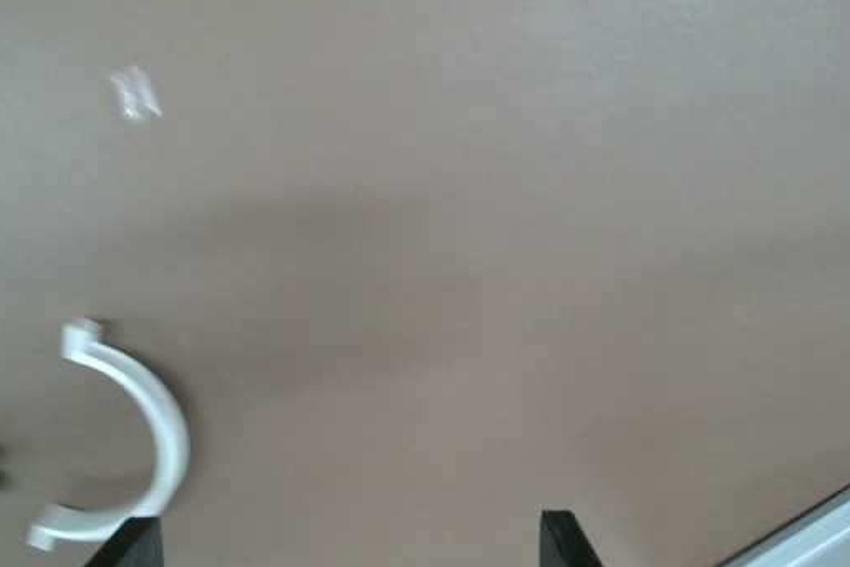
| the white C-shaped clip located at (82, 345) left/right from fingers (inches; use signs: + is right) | -8.7 |
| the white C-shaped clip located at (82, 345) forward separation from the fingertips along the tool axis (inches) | 12.1 |
